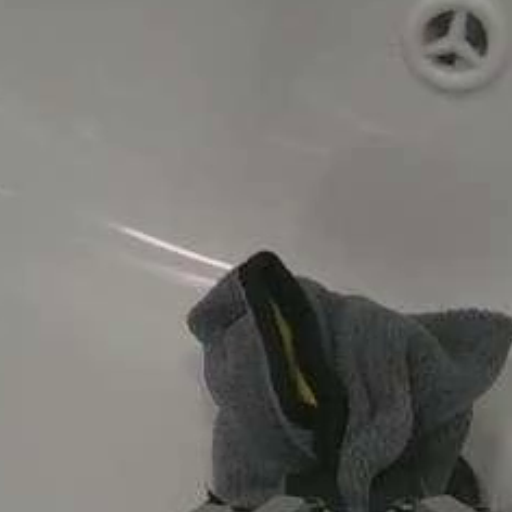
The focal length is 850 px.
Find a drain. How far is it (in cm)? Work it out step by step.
Position in the image: (454, 31)
Endpoints: (404, 41), (506, 41)
Span in pixels = 506 - 404 = 102 px
Actual span ≈ 2.8 cm
Distance = focal length × actual span / span in pixels = 850 × 2.8 / 102 = 23.3 cm
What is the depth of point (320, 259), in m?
0.285
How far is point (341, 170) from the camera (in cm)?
26.9
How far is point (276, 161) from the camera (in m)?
0.275
